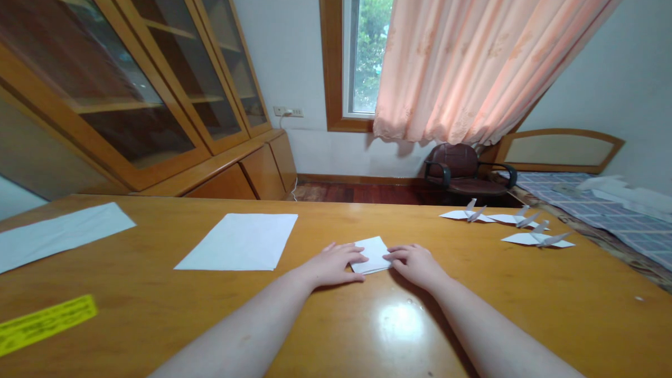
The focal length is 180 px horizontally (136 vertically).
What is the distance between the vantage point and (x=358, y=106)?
625.3 centimetres

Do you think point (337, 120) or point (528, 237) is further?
point (337, 120)

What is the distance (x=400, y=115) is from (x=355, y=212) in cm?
138.2

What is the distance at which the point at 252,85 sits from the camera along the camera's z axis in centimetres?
144.8

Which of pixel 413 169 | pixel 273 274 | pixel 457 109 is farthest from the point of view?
pixel 413 169

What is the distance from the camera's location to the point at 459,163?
155.9cm

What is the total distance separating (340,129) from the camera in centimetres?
167.7

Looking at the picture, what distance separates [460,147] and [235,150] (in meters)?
1.875

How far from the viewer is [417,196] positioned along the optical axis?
1.901m

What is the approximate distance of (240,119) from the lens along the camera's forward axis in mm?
1281

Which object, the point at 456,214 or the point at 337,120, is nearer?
the point at 456,214

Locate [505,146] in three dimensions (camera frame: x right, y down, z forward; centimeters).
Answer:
(158.0, -53.2, 145.9)

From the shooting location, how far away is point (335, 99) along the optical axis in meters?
1.493

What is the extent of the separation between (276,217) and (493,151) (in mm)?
2104

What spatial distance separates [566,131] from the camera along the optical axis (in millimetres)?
1460

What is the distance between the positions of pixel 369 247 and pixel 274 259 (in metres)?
0.231

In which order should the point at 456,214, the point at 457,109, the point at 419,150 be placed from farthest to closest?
the point at 419,150 → the point at 457,109 → the point at 456,214

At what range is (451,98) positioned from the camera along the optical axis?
4.274 feet

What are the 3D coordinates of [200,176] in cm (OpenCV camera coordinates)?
(-58.1, -7.4, 84.6)

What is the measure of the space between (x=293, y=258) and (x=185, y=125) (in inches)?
37.56

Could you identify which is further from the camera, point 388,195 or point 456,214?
point 388,195

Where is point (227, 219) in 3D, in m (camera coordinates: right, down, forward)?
(-0.318, 0.122, 0.565)

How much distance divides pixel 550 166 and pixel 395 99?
6.741ft
